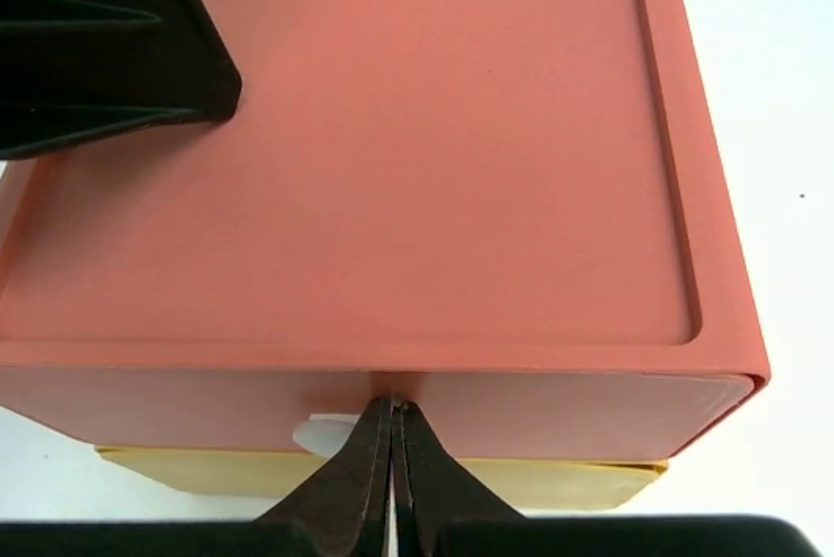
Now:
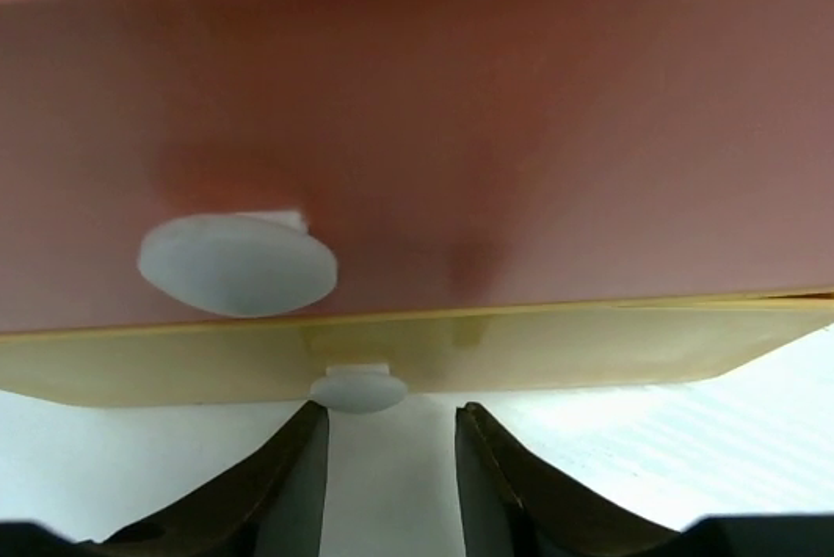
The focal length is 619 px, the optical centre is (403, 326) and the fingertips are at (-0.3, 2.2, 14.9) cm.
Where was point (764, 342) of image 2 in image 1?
[622, 489]
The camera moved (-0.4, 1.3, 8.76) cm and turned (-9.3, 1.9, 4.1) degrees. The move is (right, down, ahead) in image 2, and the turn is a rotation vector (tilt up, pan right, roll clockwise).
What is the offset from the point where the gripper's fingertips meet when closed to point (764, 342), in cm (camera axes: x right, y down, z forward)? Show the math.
Match in image 1: (622, 489)
Lens distortion: small
With the camera's turn undone = (622, 489) rotated by (9.3, -1.9, -4.1) degrees = (601, 369)
Parallax in x = 601 - 764 = -163 px
Pixels from centre = 601 - 403 = 198 px
Depth = (focal length * move right - pixels from centre * move ahead) / parallax = (619 * (-0.4) - 198 * 8.76) / (-163) = (-247.6 - 1734.48) / (-163) = -1982.08 / (-163) = 12.2 cm
Right of the camera = (x - centre x) * depth / focal length = (764 - 403) * 12.2 / 619 = 7.1 cm
Down from the camera = (y - centre y) * depth / focal length = (342 - 326) * 12.2 / 619 = 0.3 cm
Offset = (right, down, depth) - fingertips = (7.1, 0.3, 12.2) - (-0.3, 2.2, 14.9) = (7.4, -1.9, -2.7) cm
Is that point where the fingertips would close? no
